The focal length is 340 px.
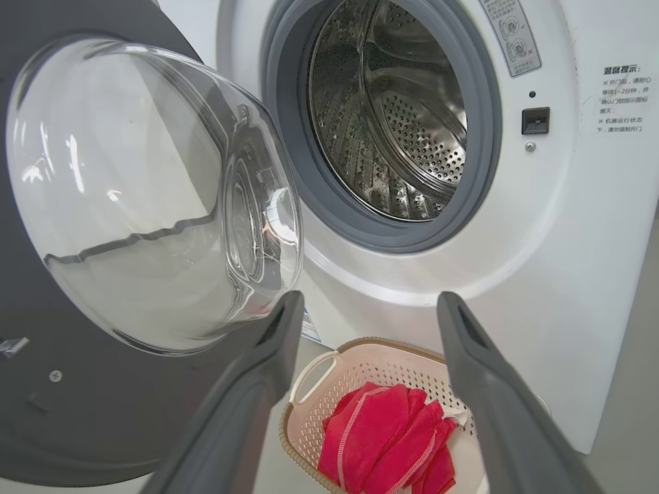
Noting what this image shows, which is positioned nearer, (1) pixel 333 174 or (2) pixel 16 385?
(2) pixel 16 385

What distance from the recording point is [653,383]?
48.1 cm

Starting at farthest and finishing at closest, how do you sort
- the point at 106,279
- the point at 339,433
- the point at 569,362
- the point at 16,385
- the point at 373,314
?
the point at 373,314, the point at 339,433, the point at 569,362, the point at 106,279, the point at 16,385

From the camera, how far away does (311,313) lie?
70.0 centimetres

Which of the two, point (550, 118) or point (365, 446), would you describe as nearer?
point (550, 118)

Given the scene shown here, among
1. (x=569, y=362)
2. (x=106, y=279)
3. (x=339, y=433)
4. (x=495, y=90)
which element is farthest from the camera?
(x=339, y=433)

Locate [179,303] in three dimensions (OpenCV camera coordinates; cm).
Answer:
(-12.3, 4.7, 28.8)

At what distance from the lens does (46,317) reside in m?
0.207

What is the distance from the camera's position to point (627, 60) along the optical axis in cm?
20.7

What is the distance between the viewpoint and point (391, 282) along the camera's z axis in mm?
511

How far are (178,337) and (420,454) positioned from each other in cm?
29.5

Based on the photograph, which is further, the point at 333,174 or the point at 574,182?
the point at 333,174

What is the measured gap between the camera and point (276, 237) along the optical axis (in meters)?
0.370

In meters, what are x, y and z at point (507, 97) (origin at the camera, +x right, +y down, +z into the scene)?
(0.157, -0.132, 0.283)

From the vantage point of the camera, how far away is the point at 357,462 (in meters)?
0.400

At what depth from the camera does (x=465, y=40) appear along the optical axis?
279 mm

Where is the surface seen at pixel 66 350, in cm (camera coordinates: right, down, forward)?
(-16.1, 6.4, 21.6)

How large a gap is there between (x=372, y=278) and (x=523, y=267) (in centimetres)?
24.0

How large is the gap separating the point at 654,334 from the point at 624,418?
0.659ft

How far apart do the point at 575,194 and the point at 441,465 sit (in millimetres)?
366

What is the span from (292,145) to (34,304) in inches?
14.72

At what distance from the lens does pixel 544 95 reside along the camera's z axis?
26.3 cm

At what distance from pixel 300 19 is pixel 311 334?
589mm
